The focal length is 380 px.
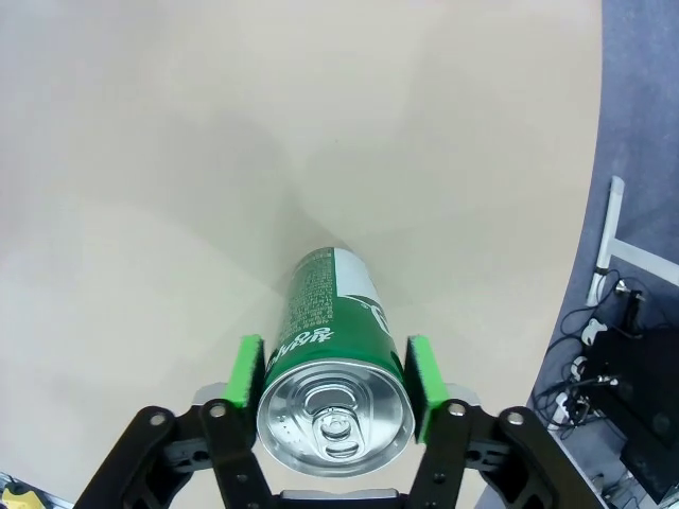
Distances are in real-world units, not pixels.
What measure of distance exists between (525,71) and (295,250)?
19.6 centimetres

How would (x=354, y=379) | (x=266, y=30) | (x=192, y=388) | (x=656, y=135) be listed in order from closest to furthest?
(x=354, y=379) → (x=266, y=30) → (x=192, y=388) → (x=656, y=135)

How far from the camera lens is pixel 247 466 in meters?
0.08

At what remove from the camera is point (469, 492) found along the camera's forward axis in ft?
1.05

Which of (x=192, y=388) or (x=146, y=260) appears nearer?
(x=146, y=260)

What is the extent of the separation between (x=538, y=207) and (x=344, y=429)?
0.21 metres

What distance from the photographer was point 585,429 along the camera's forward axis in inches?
58.91

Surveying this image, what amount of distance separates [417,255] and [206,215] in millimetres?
136

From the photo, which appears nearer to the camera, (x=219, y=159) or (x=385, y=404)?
(x=385, y=404)

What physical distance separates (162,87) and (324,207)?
0.416ft

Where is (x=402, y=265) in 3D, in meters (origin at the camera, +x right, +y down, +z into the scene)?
(0.040, 0.003, 0.247)

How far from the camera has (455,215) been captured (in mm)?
241

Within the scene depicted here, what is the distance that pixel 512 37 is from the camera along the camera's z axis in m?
0.21

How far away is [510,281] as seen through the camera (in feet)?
0.84

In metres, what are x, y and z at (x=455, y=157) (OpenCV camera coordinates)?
(0.073, -0.066, 0.230)

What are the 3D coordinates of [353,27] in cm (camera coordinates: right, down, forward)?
(0.8, -14.1, 20.3)

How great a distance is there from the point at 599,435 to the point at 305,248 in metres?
2.09

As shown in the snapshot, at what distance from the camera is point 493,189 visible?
238mm

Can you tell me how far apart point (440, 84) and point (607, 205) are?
1.31 meters

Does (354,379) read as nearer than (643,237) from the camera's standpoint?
Yes

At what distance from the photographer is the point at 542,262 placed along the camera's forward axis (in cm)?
25.6

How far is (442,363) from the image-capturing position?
0.888 feet

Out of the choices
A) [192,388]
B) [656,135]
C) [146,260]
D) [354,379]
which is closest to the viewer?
[354,379]
